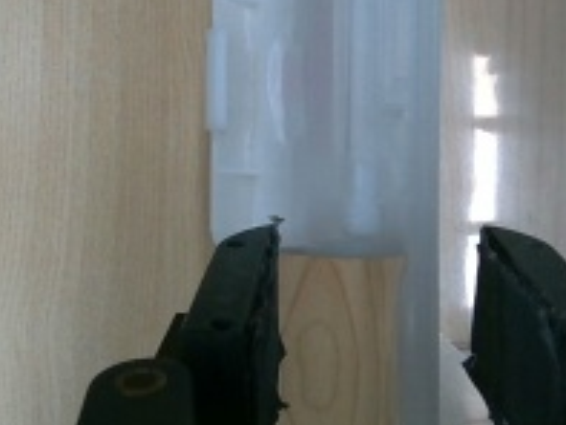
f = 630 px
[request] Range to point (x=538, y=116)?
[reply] 17.2 cm
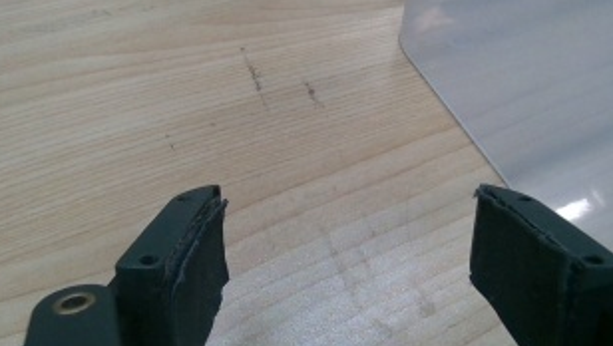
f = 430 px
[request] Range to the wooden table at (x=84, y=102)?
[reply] 18.9 cm
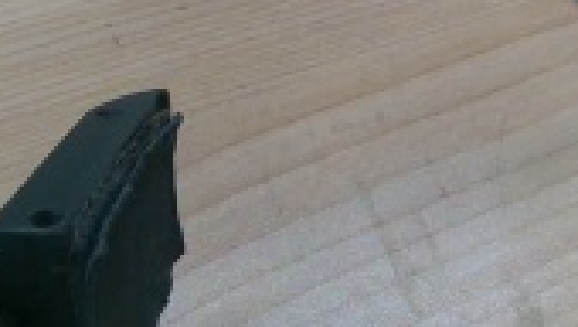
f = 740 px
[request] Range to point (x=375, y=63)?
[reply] 17.9 cm
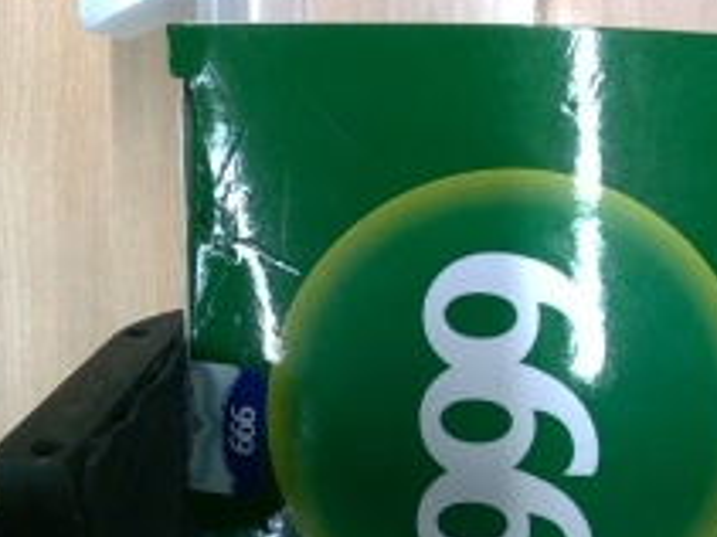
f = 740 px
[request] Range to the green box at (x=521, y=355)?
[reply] 7.8 cm
